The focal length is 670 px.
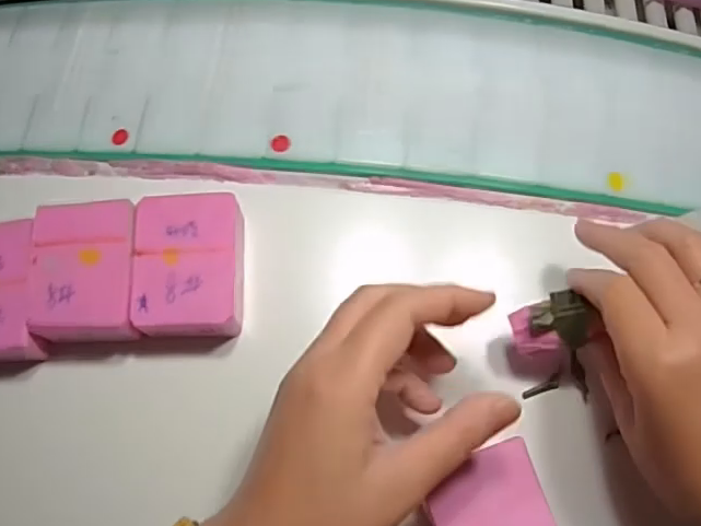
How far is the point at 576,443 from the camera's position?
324mm

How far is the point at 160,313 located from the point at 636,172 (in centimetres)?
27.5

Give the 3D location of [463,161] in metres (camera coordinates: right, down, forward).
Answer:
(0.062, -0.057, 0.368)

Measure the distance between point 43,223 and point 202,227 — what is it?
8.8cm

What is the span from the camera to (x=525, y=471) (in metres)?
0.292

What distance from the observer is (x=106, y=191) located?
36.8cm

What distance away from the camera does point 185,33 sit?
1.284ft

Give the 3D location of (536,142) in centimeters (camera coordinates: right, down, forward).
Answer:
(10.6, -7.1, 37.1)

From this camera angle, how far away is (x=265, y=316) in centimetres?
34.7

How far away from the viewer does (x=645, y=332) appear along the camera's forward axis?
247 millimetres

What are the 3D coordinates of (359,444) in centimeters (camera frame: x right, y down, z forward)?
(0.3, 6.5, 23.5)

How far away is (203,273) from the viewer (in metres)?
0.324

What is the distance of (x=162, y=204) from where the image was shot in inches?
13.09

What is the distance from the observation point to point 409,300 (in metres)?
0.258
